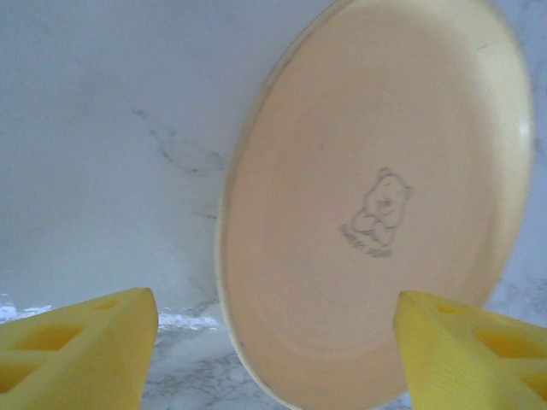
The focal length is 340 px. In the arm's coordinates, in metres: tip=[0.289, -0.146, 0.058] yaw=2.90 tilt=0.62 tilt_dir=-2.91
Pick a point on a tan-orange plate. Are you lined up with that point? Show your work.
Tan-orange plate: at (379, 177)
Where the gripper would land if it went straight down: (216, 255)
Gap right in the picture: about 0.089 m
Gap up in the picture: about 0.023 m
Picture right, in the arm's axes = (cos(yaw), sin(yaw)) = (cos(2.90), sin(2.90)) = (-0.971, 0.239)
Picture up, in the arm's axes = (-sin(yaw), cos(yaw)) = (-0.239, -0.971)
Move = gap right * picture right + gap up * picture up = 0.089 * (-0.971, 0.239) + 0.023 * (-0.239, -0.971) = (-0.092, -0.001) m
Target = tip + move = (0.289, -0.146) + (-0.092, -0.001) = (0.197, -0.147) m
Length of the move = sqrt((-0.092)^2 + (-0.001)^2) = 0.092 m
Lined up (within 0.02 m)? 0.092 >= 0.02, so no
